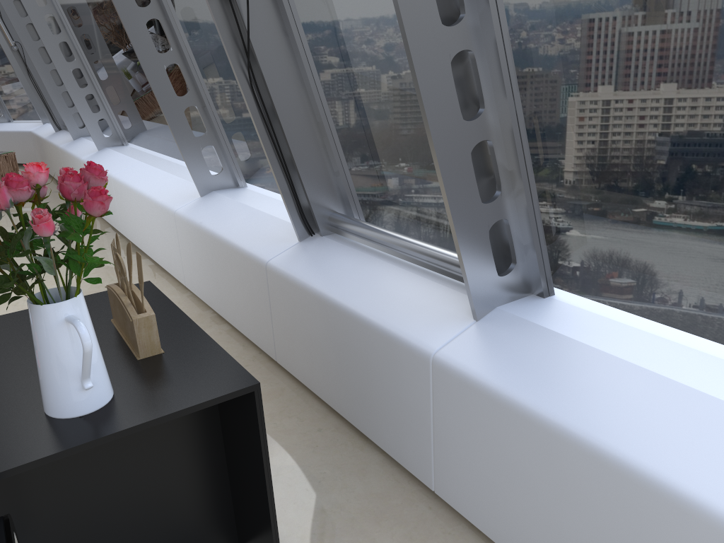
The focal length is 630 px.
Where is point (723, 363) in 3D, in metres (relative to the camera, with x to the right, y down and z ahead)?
(1.05, 0.27, 1.82)

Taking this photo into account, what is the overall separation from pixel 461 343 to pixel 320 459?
0.92m

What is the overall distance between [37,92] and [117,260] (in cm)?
923

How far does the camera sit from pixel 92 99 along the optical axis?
25.5 ft

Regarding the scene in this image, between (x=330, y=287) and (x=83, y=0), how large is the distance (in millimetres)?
4572

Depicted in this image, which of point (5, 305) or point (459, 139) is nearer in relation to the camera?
point (459, 139)

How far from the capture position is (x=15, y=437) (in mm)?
1432

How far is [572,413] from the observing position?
1.76 meters

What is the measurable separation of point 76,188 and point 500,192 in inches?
53.5

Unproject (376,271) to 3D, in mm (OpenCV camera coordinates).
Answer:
(65, 2, 2804)

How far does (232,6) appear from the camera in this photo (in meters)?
2.78

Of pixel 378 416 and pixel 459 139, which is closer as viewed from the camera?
pixel 459 139

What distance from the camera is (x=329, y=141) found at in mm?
3127

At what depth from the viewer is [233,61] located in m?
2.90

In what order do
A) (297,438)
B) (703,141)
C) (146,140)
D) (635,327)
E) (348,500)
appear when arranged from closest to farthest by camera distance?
(703,141)
(635,327)
(348,500)
(297,438)
(146,140)

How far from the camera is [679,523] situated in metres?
1.48

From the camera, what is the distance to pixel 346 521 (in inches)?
91.7

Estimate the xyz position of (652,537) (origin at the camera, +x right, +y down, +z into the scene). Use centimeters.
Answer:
(72, 66, 155)

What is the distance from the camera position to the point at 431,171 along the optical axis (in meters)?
2.58

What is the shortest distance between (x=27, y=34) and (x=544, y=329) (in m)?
8.26

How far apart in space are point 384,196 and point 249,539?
164 cm

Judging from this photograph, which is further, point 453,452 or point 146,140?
point 146,140

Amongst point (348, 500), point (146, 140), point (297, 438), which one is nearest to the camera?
point (348, 500)
